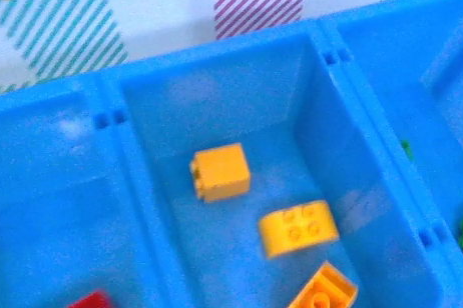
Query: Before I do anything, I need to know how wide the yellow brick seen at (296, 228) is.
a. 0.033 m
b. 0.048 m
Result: a
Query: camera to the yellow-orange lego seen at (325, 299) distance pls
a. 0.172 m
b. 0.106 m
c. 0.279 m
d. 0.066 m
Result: c
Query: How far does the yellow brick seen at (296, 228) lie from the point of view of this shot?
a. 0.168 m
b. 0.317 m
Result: b
